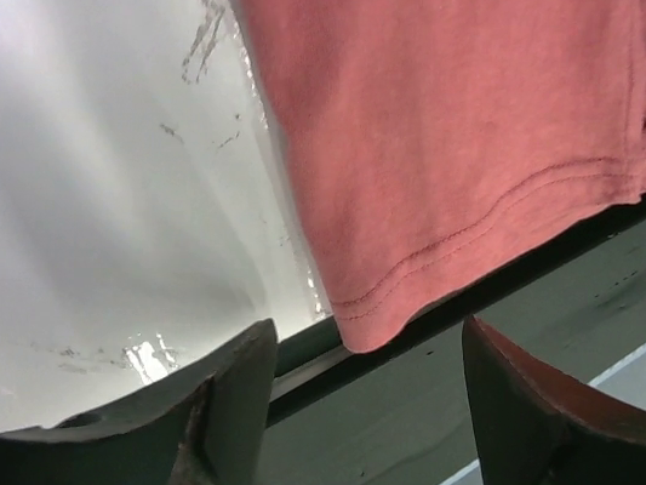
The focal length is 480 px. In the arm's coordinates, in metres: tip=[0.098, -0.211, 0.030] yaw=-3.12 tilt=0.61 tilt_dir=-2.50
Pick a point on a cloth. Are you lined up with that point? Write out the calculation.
Cloth: at (463, 117)
Going straight down, the gripper lands at: (348, 309)
Gap right in the picture ~ 0.045 m
Gap up in the picture ~ 0.057 m
Picture right, in the arm's axes = (cos(yaw), sin(yaw)) = (cos(-3.12), sin(-3.12)) = (-1.000, -0.022)
Picture up, in the arm's axes = (-sin(yaw), cos(yaw)) = (0.022, -1.000)
Move = gap right * picture right + gap up * picture up = 0.045 * (-1.000, -0.022) + 0.057 * (0.022, -1.000) = (-0.044, -0.058) m
Goal = tip + move = (0.098, -0.211) + (-0.044, -0.058) = (0.054, -0.269) m
Length of the move = sqrt((-0.044)**2 + (-0.058)**2) = 0.073 m
Lined up (within 0.02 m)? 0.073 >= 0.02, so no
